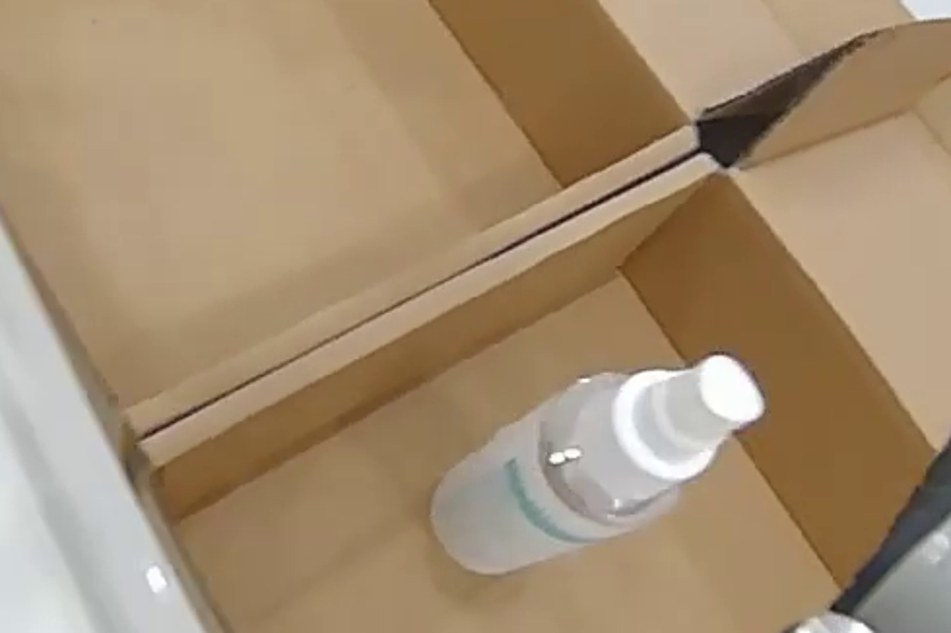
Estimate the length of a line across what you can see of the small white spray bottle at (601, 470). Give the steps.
True span ~ 3.8 cm
Edge pixels: (557, 393), (634, 528)
Span in the image = sqrt((634 - 557)**2 + (528 - 393)**2) = 155 px
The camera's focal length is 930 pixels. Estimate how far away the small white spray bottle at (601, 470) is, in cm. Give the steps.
Distance = focal length * true span / span in the image = 930 * 3.8 / 155 = 22.8 cm
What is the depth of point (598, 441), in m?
0.212
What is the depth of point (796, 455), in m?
0.327
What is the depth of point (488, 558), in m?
0.284
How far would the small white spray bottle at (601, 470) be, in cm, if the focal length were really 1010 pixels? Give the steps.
Distance = focal length * true span / span in the image = 1010 * 3.8 / 155 = 24.8 cm
